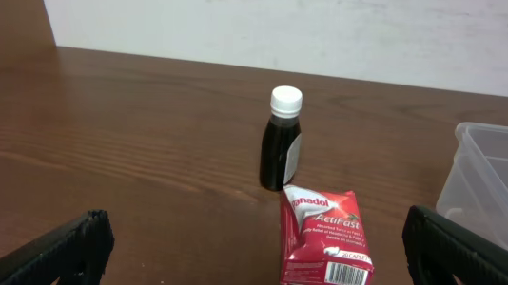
Which is closer to the tips of the gripper's fingers, the white cap seen at (287, 96) or the packet? the packet
Is the bottle more than 9 centimetres from the gripper's fingertips in a straight line? yes
